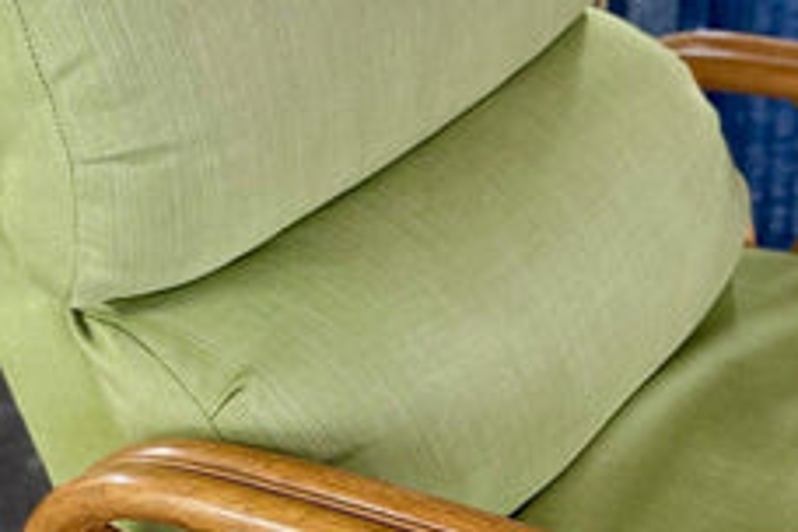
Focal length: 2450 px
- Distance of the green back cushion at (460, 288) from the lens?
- It's roughly 143.0 cm from the lens.
